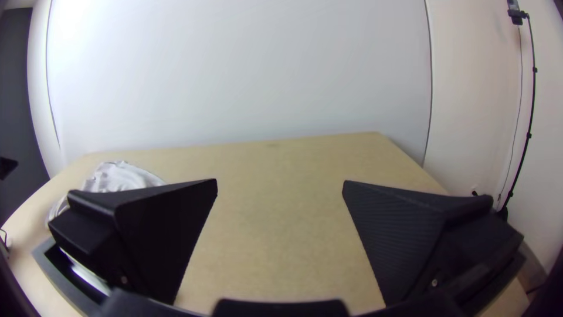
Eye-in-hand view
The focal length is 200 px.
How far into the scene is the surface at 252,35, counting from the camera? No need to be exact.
In this image, the depth of the surface at 252,35 is roughly 51 cm.
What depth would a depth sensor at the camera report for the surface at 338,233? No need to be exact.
Looking through the camera, the surface at 338,233 is about 23 cm away.
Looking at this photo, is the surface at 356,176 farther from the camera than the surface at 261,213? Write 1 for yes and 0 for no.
1
